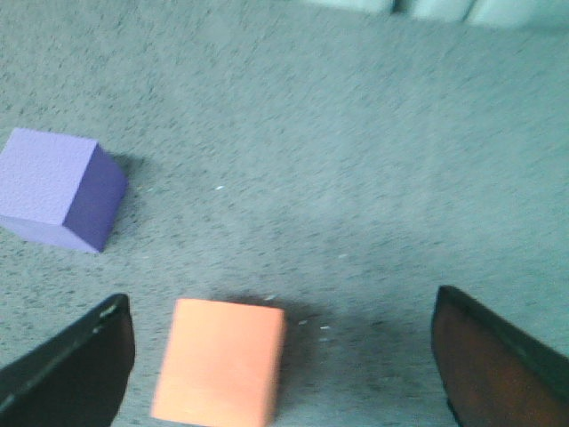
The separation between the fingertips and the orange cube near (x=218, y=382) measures 130 millimetres.
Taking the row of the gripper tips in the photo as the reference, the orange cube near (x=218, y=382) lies below it.
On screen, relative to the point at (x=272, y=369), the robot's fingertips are higher.
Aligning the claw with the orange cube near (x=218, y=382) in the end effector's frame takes 36 millimetres left and 95 millimetres down.
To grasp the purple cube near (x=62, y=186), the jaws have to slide left.
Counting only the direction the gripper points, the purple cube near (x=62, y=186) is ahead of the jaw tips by 162 millimetres.
